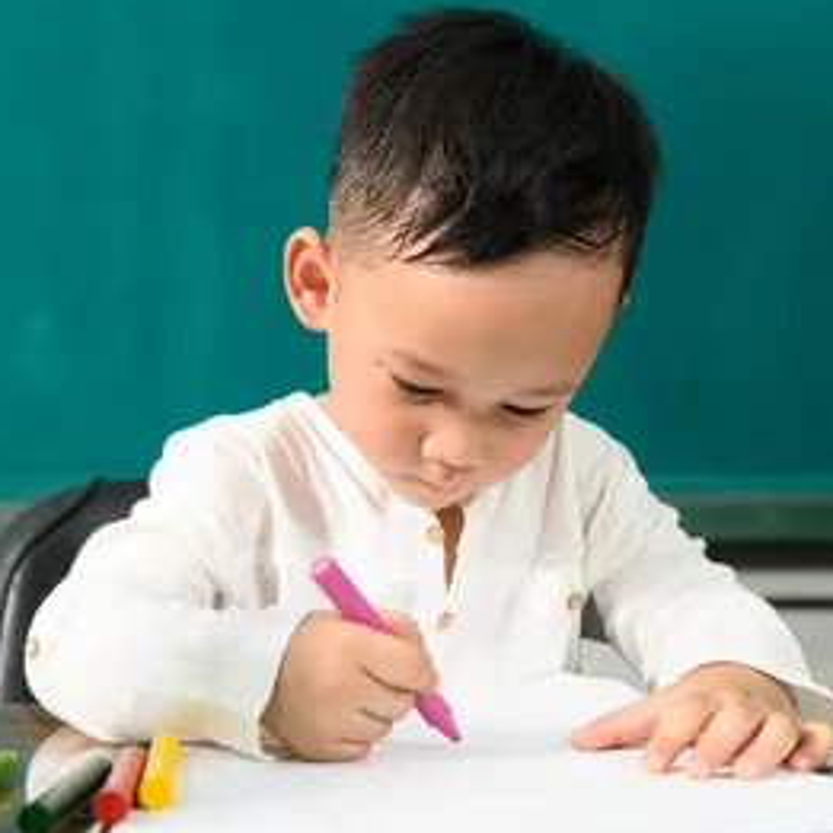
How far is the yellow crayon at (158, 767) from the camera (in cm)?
76.0
